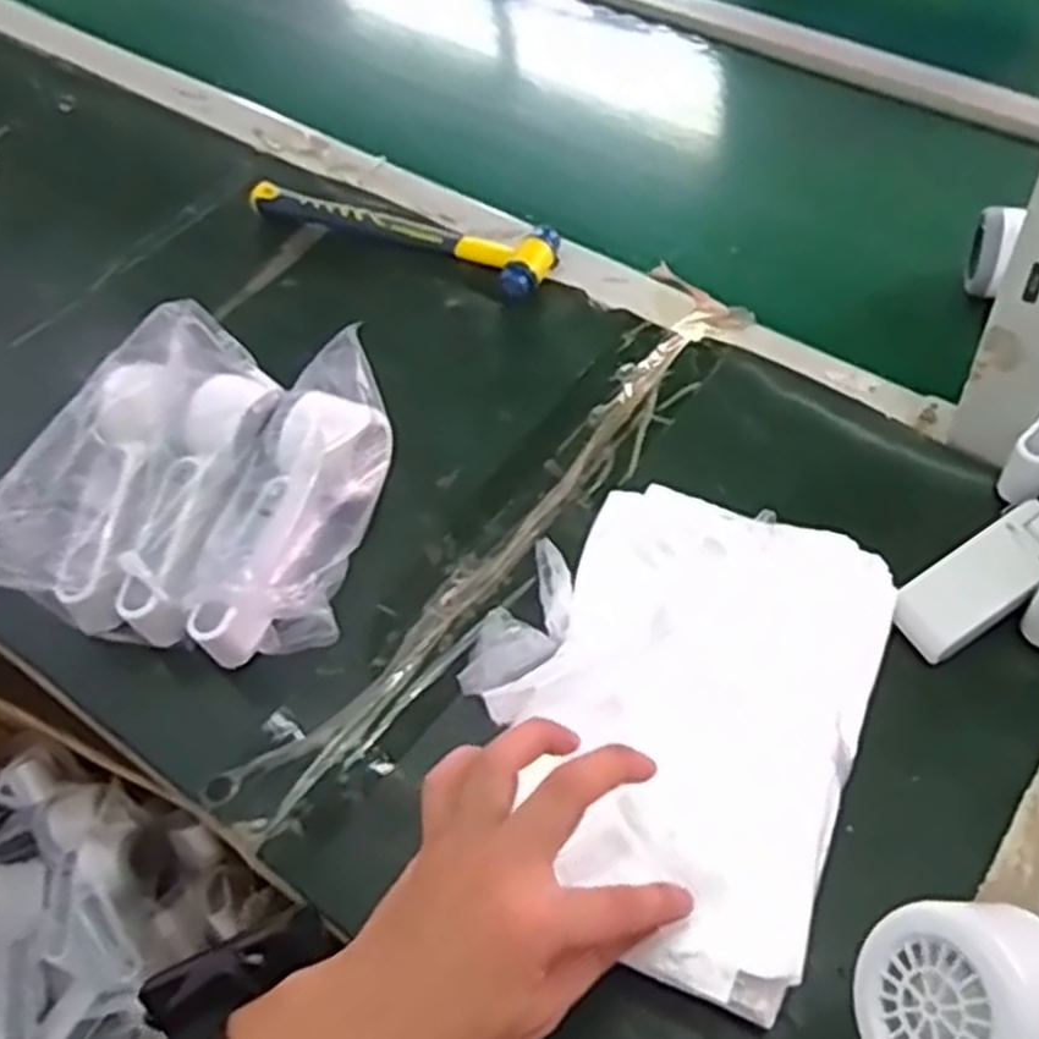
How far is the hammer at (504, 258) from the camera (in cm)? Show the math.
Edge pixels: (255, 207), (558, 260)
Actual span across the line of sight ≈ 22.7 cm
Span in the image = √((558 − 255)² + (260 − 207)²) = 308 px
Focal length ≈ 970 px
Depth = focal length × actual span ÷ span in the image = 970 × 22.7 ÷ 308 = 71.5 cm
